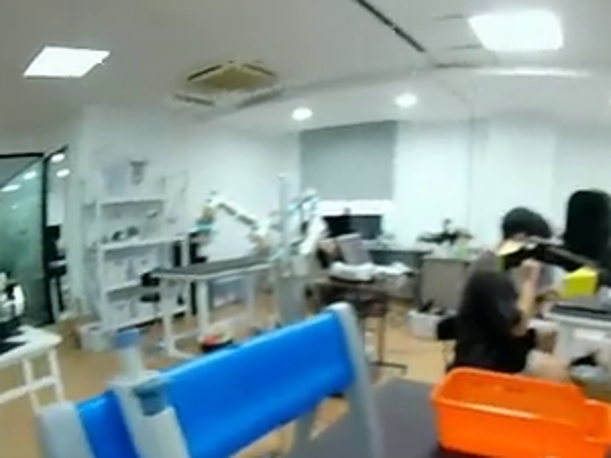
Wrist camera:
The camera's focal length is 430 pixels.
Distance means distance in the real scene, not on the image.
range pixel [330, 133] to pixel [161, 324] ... 3.69 m
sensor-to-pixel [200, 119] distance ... 5.49 m
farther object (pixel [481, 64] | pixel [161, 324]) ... pixel [161, 324]
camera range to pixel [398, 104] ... 5.08 m
